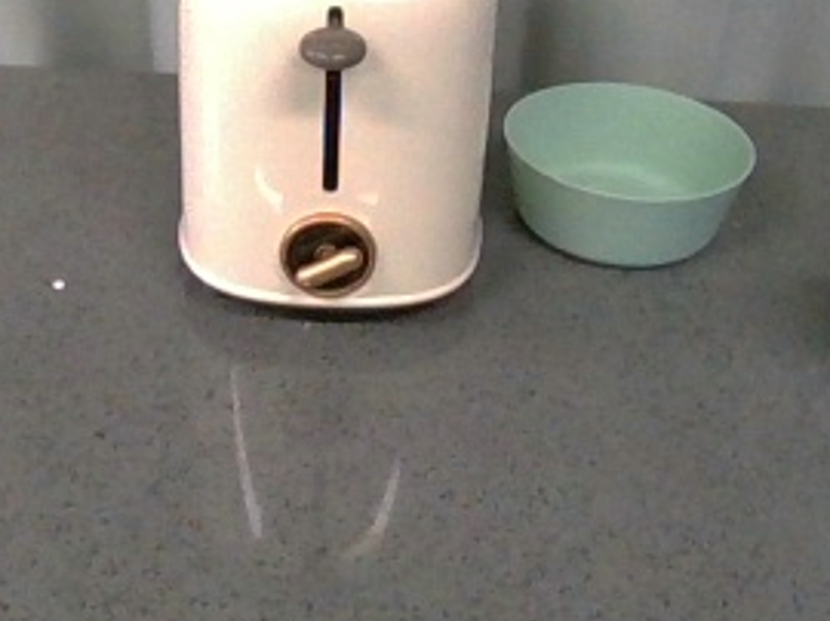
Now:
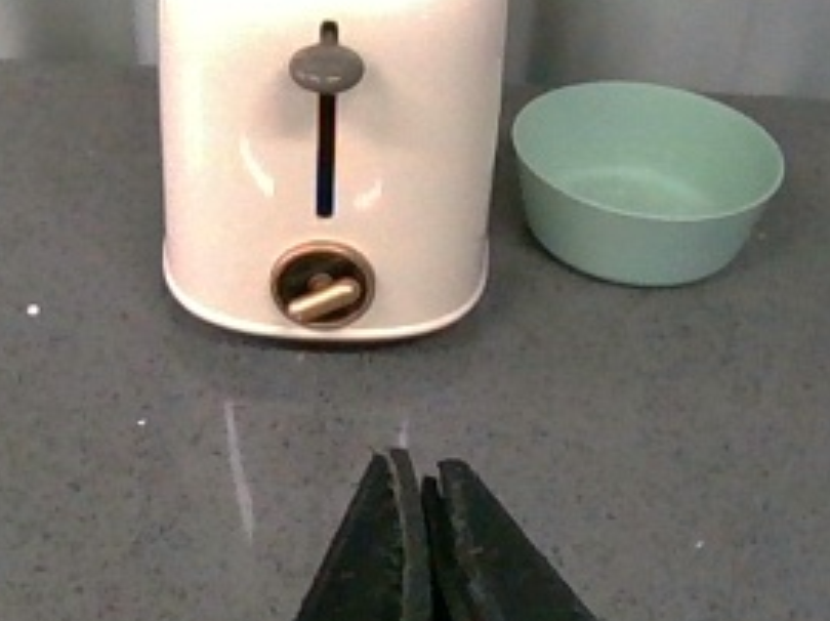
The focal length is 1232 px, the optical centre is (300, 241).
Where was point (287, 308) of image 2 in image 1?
[295, 276]
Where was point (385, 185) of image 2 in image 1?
[386, 161]
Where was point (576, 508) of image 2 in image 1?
[560, 456]
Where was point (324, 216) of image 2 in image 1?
[329, 189]
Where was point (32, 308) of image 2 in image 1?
[58, 283]
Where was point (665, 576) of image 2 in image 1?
[641, 513]
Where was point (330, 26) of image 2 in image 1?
[336, 11]
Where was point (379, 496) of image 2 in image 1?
on the gripper
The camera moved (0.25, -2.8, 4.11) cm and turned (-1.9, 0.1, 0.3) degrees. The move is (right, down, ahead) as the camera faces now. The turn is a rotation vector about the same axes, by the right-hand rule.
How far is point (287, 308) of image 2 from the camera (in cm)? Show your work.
In image 1: (295, 276)
Lens distortion: small
Without the rotation = (295, 276) rotated by (1.9, -0.1, -0.3) degrees = (293, 235)
Shift in y = 235 − 308 = -73 px
Pixels from centre = 235 − 241 = -6 px
Depth = (focal length × move down − pixels from centre × move ahead) ÷ shift = (1232 × (-2.8) − (-6) × 4.11) ÷ (-73) = (-3449.6 − (-24.66)) ÷ (-73) = -3424.94 ÷ (-73) = 46.9 cm
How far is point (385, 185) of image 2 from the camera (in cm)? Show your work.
In image 1: (386, 161)
Lens distortion: small
Without the rotation = (386, 161) rotated by (1.9, -0.1, -0.3) degrees = (384, 119)
Shift in y = 119 − 185 = -66 px
Pixels from centre = 119 − 241 = -122 px
Depth = (focal length × move down − pixels from centre × move ahead) ÷ shift = (1232 × (-2.8) − (-122) × 4.11) ÷ (-66) = (-3449.6 − (-501.42)) ÷ (-66) = -2948.18 ÷ (-66) = 44.7 cm
